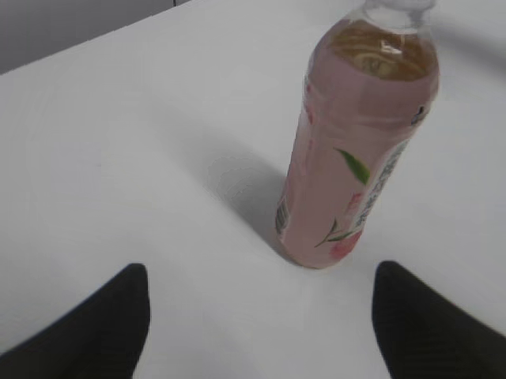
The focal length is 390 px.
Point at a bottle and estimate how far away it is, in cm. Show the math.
Pixel: (356, 150)
Opposite edges: (299, 118), (409, 141)
Span in the image = sqrt((409 - 299)^2 + (141 - 118)^2) = 112 px
True span: about 5.7 cm
Distance = focal length * true span / span in the image = 390 * 5.7 / 112 = 19.8 cm
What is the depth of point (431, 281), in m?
0.295
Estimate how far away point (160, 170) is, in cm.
34.5
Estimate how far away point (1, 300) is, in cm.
26.3
